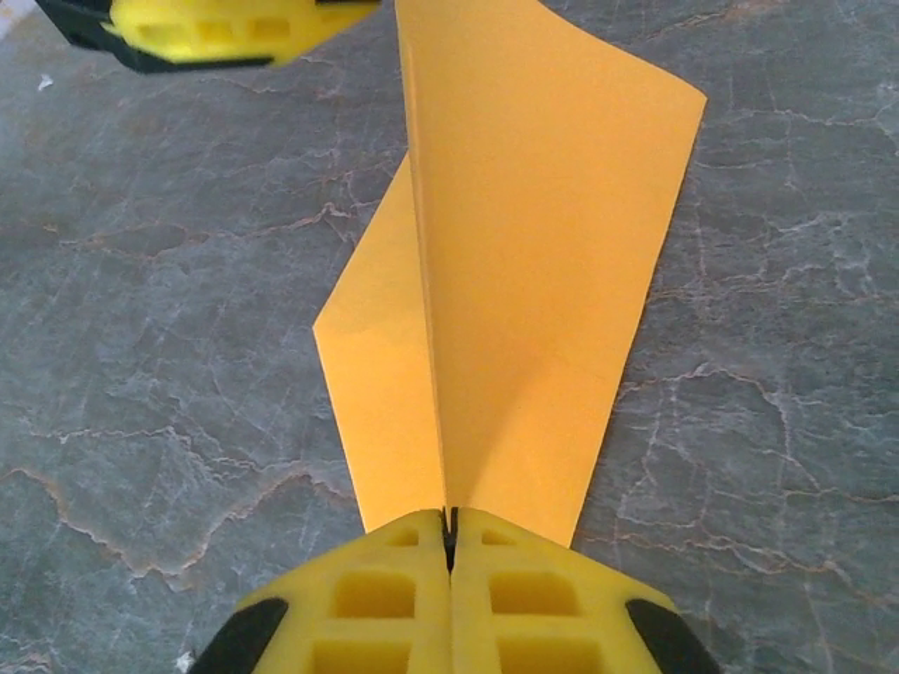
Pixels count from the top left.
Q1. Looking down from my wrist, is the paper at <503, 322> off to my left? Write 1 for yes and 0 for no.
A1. 0

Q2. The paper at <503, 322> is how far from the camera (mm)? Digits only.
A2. 140

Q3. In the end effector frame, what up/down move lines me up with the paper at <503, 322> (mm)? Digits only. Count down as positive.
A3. -13

